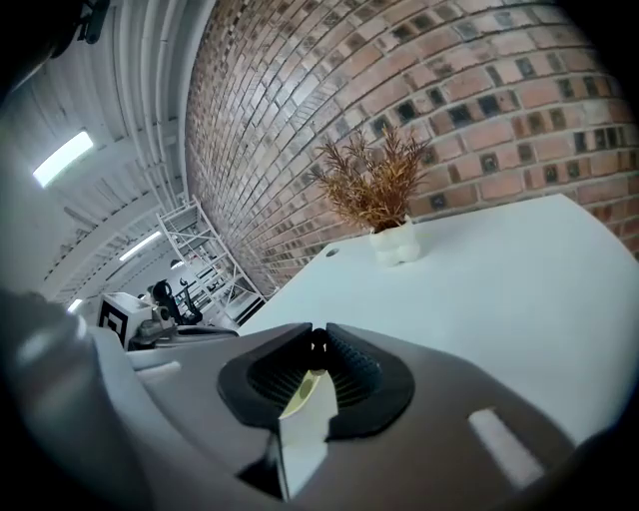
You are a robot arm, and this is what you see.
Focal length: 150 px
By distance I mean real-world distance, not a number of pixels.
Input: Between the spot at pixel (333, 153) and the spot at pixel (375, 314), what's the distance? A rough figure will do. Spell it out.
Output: Two hundred sixty-seven millimetres
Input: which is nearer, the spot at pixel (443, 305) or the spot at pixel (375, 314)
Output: The spot at pixel (443, 305)
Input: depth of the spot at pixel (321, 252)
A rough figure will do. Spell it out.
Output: Six hundred twenty-four millimetres
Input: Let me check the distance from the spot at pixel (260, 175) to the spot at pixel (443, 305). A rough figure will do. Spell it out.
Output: Eight hundred fifty-five millimetres
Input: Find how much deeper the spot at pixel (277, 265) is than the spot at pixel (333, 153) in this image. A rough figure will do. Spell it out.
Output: Nine hundred ninety-three millimetres
